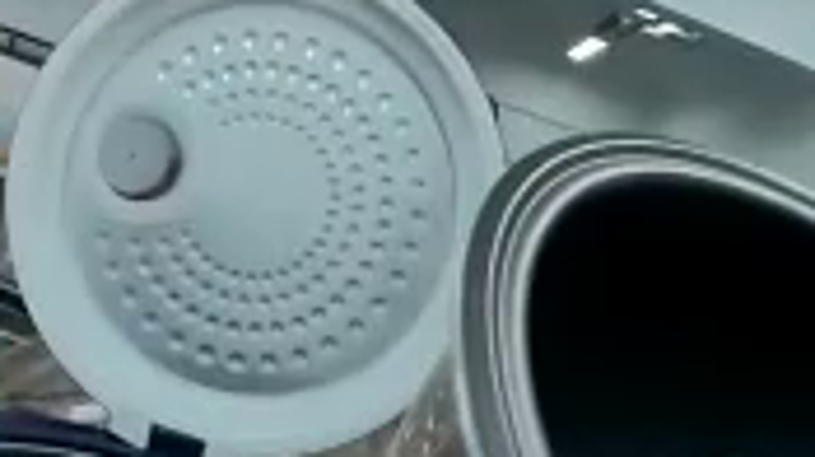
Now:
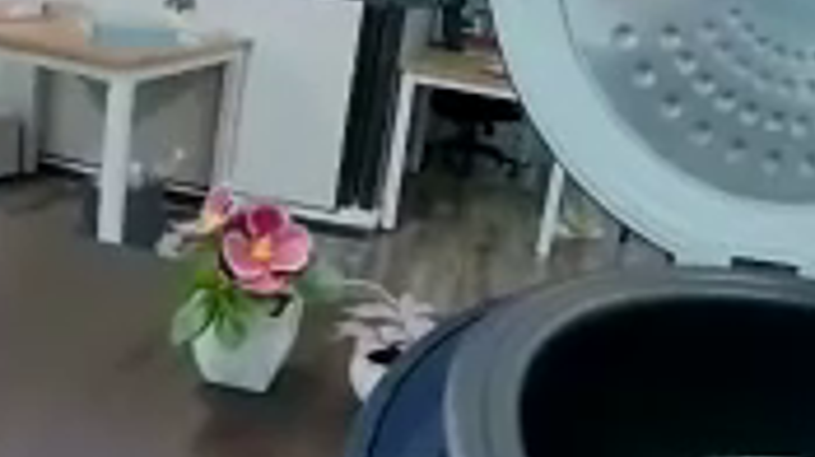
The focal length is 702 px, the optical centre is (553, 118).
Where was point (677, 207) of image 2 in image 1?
[120, 374]
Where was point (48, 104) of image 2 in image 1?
out of view
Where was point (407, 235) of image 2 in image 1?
hidden
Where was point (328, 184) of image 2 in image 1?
hidden
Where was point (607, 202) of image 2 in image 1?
[66, 360]
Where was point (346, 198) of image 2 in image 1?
hidden
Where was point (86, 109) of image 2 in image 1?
out of view
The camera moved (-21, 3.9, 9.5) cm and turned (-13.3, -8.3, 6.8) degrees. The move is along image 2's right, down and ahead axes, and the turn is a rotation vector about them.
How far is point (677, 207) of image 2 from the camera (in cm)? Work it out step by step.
Same point in image 1: (120, 374)
Lens distortion: too large to triangulate
Depth by eye ≈ 27.5 cm
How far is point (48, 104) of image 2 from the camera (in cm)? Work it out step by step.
Same point in image 1: out of view, so can't triangulate
Depth by eye ≈ 262.5 cm
